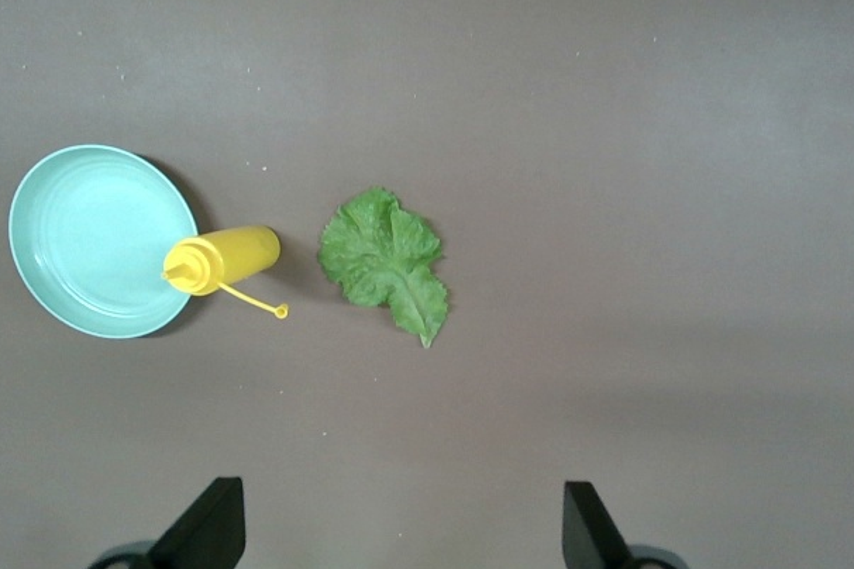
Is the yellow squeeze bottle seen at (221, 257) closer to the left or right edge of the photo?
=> Left.
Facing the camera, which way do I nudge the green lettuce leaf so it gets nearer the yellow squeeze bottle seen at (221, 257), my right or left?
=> Right.
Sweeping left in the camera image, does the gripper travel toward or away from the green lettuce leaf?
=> Toward.
